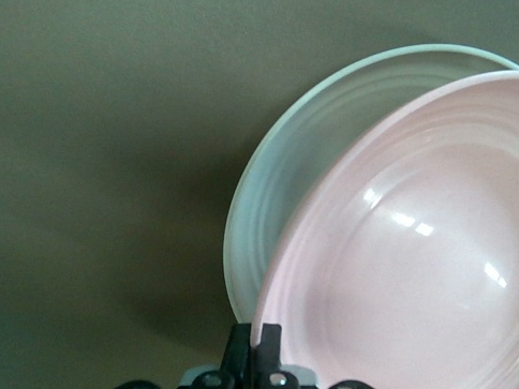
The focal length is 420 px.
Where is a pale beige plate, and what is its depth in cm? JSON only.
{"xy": [284, 176], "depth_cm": 20.0}
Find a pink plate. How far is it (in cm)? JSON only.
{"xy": [448, 264], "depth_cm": 17.3}
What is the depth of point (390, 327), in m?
0.18
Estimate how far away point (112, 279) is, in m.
0.22
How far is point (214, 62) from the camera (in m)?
0.19
